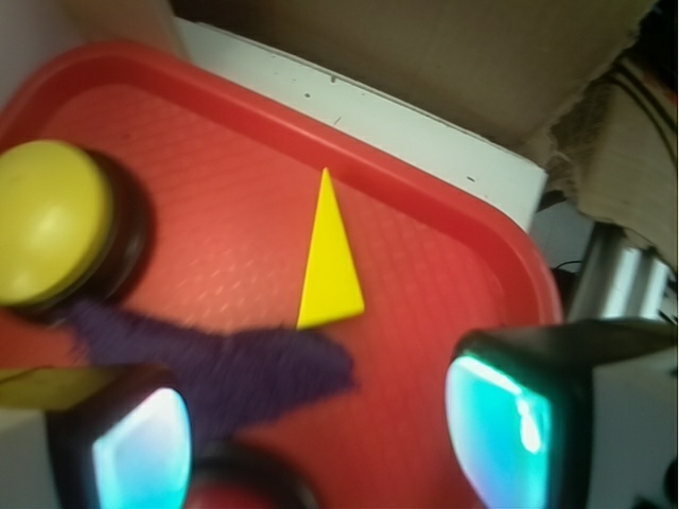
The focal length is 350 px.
camera range to the spot at pixel 525,65 (mm)	151
which nearer the spot at pixel 630,134 or the spot at pixel 31,164	spot at pixel 31,164
closer one (the spot at pixel 562,73, the spot at pixel 303,54)	spot at pixel 562,73
the spot at pixel 545,315 observed depth (mm)	152
